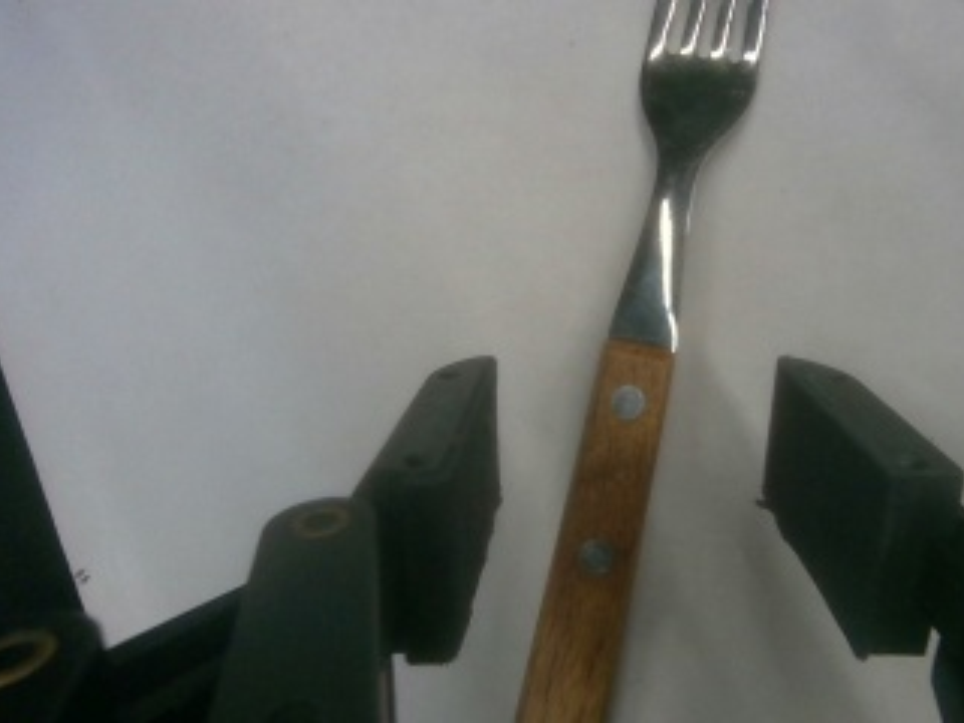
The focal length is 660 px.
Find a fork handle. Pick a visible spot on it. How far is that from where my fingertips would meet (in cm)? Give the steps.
Where the fingertips would meet: pixel (625, 411), depth ~ 11.2 cm
Fork handle: pixel (567, 685), depth ~ 11.0 cm
Ahead = object depth - fingertip depth = 11.0 - 11.2 = -0.2 cm
Right of the fingertips ~ -1.0 cm
Down from the fingertips ~ 4.6 cm
Distance = sqrt(ahead**2 + right**2 + down**2) = sqrt((-0.2)**2 + (-1.0)**2 + 4.6**2) = 4.7 cm
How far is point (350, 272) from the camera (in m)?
0.139
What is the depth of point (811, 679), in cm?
11.8
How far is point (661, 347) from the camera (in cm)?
11.9
